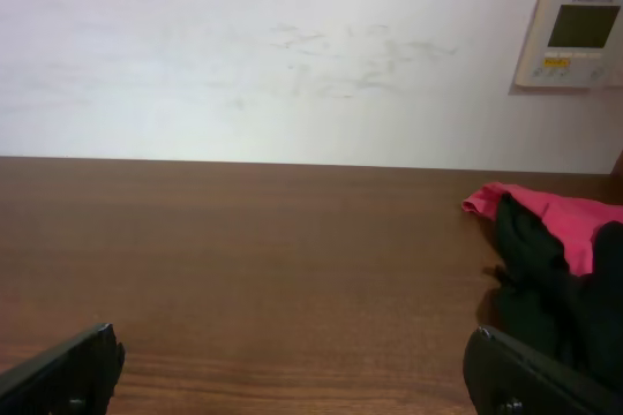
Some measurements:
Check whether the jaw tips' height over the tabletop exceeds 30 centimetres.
no
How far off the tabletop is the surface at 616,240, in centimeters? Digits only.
4.6
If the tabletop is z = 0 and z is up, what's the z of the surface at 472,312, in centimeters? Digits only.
0.0
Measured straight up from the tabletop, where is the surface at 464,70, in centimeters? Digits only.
15.7
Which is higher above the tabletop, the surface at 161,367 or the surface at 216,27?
surface at 216,27
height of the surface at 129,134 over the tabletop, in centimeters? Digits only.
4.3
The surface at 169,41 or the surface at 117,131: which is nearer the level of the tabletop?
surface at 117,131
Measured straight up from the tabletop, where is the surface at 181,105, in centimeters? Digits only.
9.2
